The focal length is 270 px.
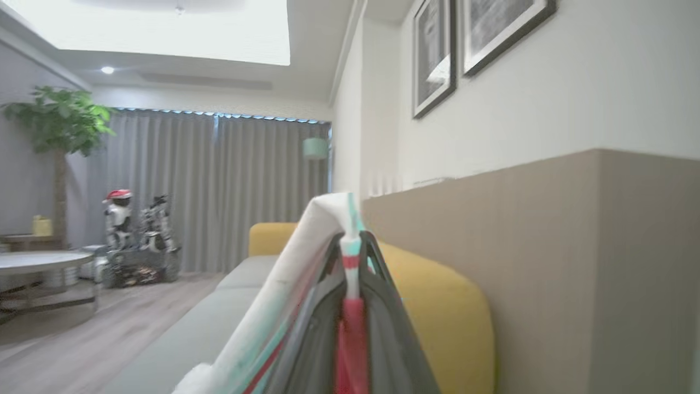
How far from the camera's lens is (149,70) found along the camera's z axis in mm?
3061

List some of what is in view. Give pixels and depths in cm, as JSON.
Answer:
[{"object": "leafy plant", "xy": [54, 120], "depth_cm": 238.3}, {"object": "white wall", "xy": [547, 109], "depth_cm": 73.3}]

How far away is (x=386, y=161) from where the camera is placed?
187.9cm

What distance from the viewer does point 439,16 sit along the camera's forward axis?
4.211 ft

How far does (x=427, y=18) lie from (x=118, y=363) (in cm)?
240.5

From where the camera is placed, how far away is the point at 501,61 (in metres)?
0.920

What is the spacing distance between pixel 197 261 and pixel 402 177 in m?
2.941

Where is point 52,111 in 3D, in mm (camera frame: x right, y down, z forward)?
(-2774, -999, 2352)

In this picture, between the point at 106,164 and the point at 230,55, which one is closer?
the point at 230,55

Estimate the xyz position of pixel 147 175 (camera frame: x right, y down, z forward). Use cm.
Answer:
(-256.4, -54.7, 334.9)

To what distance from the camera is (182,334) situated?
925mm

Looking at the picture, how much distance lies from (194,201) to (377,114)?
2.736 meters

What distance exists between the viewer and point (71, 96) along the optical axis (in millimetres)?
2522

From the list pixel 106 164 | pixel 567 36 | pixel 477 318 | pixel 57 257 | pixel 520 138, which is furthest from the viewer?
pixel 106 164

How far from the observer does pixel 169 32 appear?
2492 millimetres

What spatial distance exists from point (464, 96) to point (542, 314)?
3.203 feet

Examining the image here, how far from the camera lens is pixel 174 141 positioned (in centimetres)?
341.5

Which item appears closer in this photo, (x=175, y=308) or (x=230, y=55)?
(x=175, y=308)
